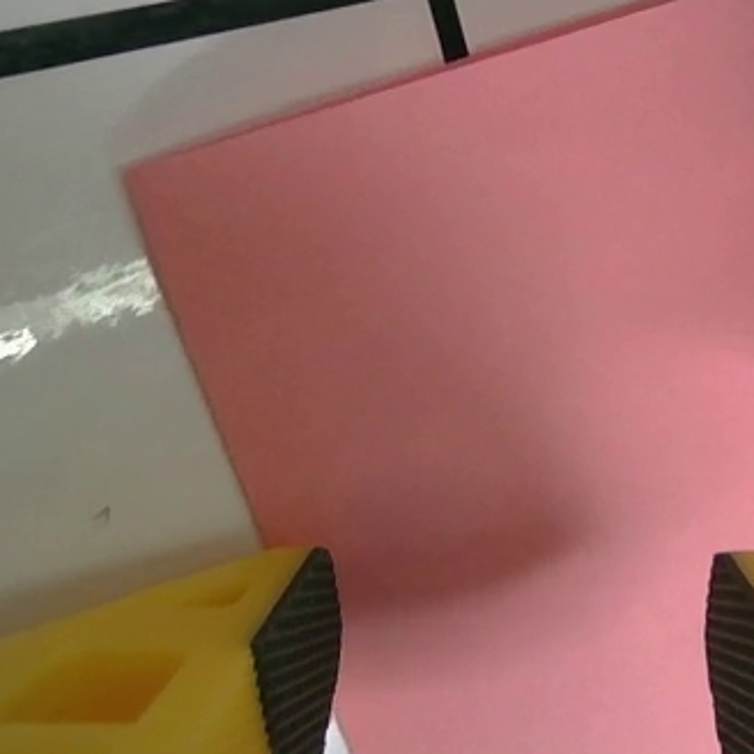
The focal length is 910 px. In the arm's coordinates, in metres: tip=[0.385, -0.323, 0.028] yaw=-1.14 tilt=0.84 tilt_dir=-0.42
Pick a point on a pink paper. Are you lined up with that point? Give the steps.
Pink paper: pixel (536, 318)
Spot straight below the gripper: (424, 556)
Offset right in the image: about 0.015 m
Offset up in the image: about 0.027 m
Image right, in the arm's axes = (cos(yaw), sin(yaw)) = (cos(-1.14), sin(-1.14)) = (0.418, -0.909)
Image up, in the arm's axes = (-sin(yaw), cos(yaw)) = (0.909, 0.418)
Move = offset right * image right + offset up * image up = 0.015 * (0.418, -0.909) + 0.027 * (0.909, 0.418) = (0.031, -0.002) m
Goal = tip + move = (0.385, -0.323) + (0.031, -0.002) = (0.416, -0.325) m
Distance to move = sqrt(0.031^2 + (-0.002)^2) = 0.031 m
Lined up (within 0.02 m)? 0.031 >= 0.02, so no
